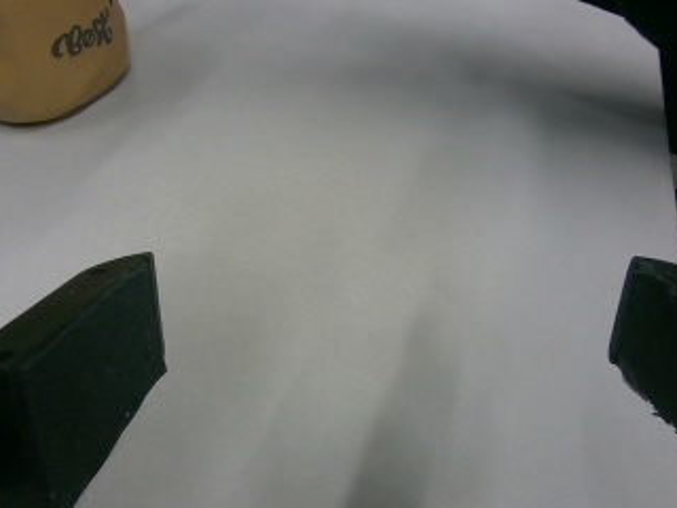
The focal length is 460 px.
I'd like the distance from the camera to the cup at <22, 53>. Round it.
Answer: 18cm
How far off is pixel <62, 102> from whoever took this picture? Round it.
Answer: 20cm
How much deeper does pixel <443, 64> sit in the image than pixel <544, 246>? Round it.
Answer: 9cm
